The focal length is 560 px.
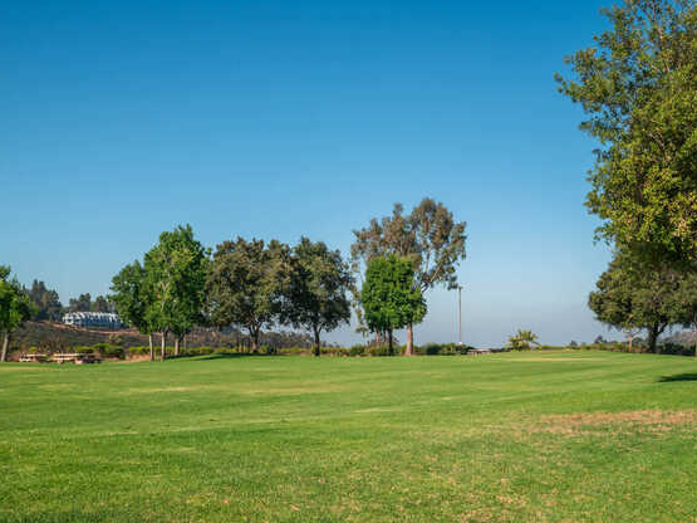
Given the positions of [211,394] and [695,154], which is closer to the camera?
[695,154]

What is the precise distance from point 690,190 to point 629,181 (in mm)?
1816

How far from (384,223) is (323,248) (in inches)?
360

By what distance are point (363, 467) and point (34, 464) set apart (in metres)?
4.40

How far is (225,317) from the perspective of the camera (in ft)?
231

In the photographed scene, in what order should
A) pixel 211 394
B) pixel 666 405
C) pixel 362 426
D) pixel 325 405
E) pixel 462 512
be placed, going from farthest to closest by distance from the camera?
pixel 211 394, pixel 325 405, pixel 666 405, pixel 362 426, pixel 462 512

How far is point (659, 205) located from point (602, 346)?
2436 inches

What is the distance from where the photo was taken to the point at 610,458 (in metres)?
8.74

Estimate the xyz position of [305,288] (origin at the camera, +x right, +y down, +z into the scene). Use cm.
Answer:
(-560, 356, 7449)

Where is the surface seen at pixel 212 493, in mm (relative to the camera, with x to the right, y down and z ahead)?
(-1577, 2699, 6625)

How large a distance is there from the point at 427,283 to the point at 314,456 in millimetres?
66847

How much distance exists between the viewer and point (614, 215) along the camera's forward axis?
1893cm

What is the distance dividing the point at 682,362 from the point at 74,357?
161 ft

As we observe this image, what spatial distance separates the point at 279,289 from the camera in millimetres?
71093

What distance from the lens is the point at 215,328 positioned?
246 feet

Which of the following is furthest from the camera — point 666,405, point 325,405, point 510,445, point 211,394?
point 211,394

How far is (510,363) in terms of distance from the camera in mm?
40088

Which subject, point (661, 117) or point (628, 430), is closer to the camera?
point (628, 430)

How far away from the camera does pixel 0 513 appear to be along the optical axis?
5769mm

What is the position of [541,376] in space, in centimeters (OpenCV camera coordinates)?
(930, 553, 2680)

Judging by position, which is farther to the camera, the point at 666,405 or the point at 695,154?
the point at 695,154

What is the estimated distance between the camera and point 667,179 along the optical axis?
17258mm

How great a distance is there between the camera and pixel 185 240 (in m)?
61.6
